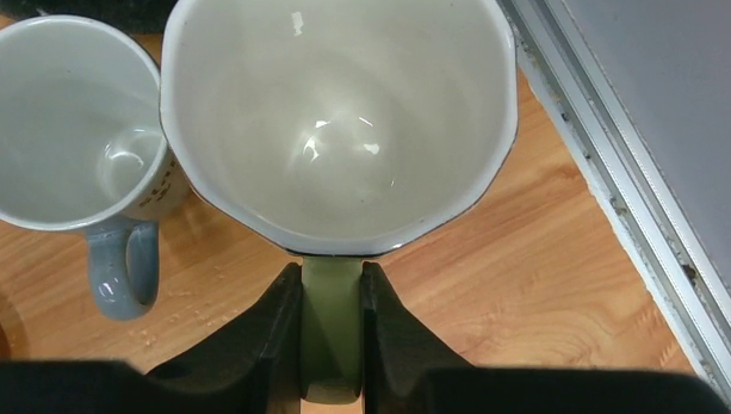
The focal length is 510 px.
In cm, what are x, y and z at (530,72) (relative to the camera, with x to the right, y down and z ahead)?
(8.9, -7.2, 27.7)

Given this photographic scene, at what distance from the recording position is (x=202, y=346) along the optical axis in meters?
0.086

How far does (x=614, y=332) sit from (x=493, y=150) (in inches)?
7.43

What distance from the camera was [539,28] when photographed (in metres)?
0.293

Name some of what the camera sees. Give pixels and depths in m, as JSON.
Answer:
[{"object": "grey mug", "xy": [51, 123], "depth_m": 0.193}, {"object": "table", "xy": [524, 284], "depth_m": 0.255}, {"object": "olive-green handle", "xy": [329, 344], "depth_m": 0.119}]

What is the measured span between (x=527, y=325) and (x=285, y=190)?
0.161 meters

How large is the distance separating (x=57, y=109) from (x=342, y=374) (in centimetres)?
15.5

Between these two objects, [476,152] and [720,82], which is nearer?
[476,152]

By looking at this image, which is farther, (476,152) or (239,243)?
(239,243)

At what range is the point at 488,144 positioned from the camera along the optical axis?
4.54 inches

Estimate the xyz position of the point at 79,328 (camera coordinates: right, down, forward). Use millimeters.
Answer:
(-131, 56, 230)

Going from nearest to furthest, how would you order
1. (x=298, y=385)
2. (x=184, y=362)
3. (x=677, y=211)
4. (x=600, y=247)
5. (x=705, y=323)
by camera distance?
(x=184, y=362) → (x=298, y=385) → (x=600, y=247) → (x=705, y=323) → (x=677, y=211)

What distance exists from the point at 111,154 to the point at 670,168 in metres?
0.311

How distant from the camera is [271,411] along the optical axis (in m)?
0.071

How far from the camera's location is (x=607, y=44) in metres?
0.305

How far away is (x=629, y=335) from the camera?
25.7 centimetres

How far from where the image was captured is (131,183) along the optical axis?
235 millimetres

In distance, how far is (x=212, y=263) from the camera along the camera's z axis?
0.240 metres
